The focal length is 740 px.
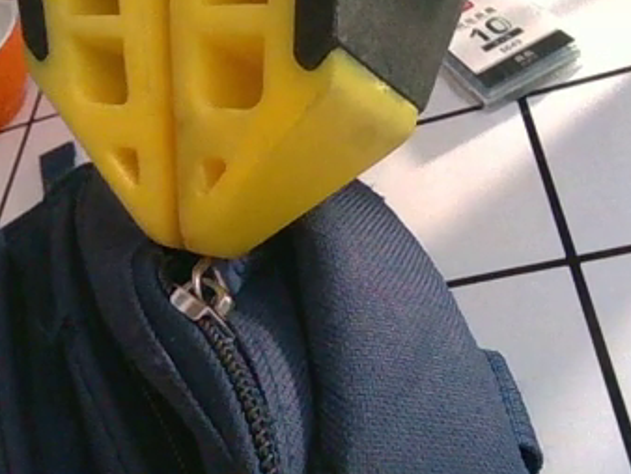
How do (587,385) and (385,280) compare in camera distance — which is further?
(587,385)

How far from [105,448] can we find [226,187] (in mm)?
62

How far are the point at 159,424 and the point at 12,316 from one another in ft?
0.205

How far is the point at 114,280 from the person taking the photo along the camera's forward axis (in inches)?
4.70

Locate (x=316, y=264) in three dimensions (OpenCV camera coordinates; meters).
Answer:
(0.000, 0.004, 0.122)

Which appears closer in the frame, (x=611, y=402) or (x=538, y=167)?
(x=611, y=402)

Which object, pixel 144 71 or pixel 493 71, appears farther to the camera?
pixel 493 71

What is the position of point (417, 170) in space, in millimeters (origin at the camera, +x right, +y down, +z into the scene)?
(47, -31, 350)

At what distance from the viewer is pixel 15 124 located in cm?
49.2

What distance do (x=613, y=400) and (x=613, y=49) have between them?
0.183 metres

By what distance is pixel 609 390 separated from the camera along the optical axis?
0.846 ft

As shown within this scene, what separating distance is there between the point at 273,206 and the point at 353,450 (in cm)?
3.7

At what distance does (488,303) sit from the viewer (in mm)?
294

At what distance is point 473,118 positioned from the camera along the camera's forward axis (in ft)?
1.184

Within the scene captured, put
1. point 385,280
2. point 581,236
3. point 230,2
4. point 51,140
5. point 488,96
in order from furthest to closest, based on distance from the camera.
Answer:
point 51,140 > point 488,96 > point 581,236 > point 385,280 > point 230,2

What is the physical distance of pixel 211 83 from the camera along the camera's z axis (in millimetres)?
101

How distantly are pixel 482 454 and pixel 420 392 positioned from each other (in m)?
0.013

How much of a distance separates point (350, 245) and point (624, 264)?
195 millimetres

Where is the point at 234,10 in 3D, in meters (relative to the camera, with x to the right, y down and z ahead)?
(-0.011, -0.029, 0.095)

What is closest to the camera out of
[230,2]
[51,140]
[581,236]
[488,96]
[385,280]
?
[230,2]

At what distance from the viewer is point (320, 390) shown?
110mm

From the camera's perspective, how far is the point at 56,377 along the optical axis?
0.155m

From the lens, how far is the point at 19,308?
0.176 m
